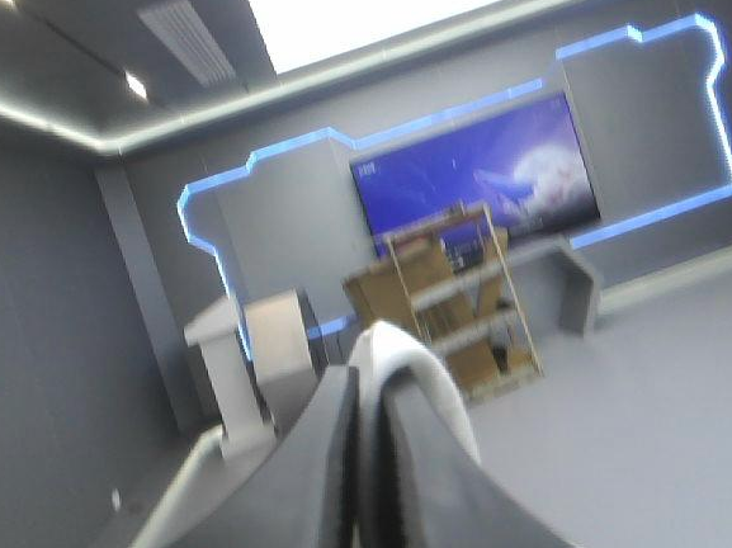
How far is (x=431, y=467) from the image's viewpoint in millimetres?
82

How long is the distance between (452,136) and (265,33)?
1.91 m

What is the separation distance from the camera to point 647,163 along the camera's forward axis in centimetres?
539.3

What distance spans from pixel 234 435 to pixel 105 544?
5.714ft

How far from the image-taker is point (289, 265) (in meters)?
5.50

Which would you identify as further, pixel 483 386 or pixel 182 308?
pixel 182 308

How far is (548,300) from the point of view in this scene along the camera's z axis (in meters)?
5.17

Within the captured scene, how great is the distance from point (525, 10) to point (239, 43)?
7.722 feet

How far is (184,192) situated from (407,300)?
261.3 cm

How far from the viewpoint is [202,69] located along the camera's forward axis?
13.638 ft

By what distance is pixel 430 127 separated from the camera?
526.6 cm

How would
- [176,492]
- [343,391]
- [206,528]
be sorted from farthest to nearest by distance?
[176,492]
[343,391]
[206,528]

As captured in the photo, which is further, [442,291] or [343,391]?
[442,291]

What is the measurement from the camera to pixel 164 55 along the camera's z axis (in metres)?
3.79

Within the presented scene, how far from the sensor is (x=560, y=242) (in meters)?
5.04

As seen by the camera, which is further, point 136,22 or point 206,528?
point 136,22

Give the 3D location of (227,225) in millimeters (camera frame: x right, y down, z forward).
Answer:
(-1229, -436, 5563)

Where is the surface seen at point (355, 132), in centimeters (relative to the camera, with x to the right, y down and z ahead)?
(-8.7, -122.3, 535.6)

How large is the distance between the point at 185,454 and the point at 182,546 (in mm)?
5589

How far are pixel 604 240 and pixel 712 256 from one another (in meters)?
0.95

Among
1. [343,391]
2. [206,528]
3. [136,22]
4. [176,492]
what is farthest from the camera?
[176,492]

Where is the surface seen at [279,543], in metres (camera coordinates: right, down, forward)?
(-0.009, 0.027, 0.065)

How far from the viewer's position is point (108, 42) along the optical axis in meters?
3.36
